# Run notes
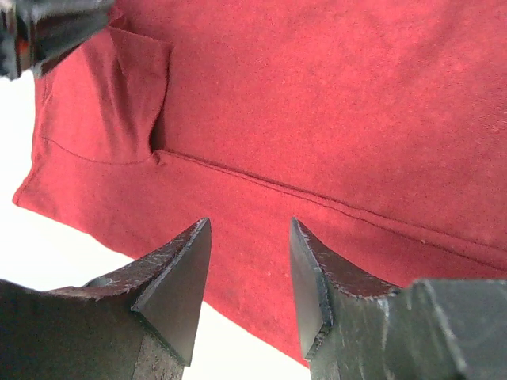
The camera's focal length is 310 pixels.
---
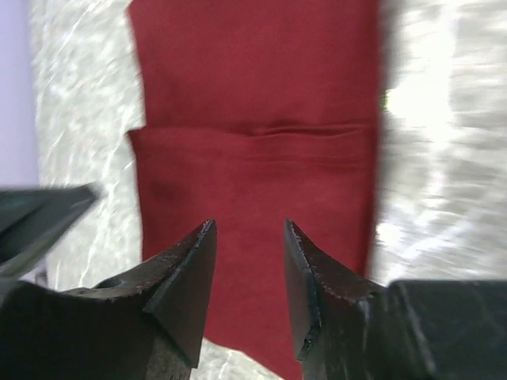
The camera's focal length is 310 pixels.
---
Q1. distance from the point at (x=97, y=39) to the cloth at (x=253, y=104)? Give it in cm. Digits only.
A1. 25.4

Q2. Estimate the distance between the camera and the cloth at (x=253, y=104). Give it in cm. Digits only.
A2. 23.4

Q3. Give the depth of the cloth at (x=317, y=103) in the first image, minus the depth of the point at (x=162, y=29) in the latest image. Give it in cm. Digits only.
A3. -8.8

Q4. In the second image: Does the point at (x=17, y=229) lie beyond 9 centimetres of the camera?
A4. yes

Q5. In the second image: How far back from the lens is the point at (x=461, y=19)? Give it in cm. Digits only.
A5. 15.8

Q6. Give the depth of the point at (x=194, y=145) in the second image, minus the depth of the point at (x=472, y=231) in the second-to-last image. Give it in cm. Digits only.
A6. 12.2

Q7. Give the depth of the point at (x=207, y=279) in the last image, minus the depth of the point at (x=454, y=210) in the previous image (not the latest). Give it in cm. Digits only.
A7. -4.0

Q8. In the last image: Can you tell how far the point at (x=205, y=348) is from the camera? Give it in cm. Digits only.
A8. 33.6

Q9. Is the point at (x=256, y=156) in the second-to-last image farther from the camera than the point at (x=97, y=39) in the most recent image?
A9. no

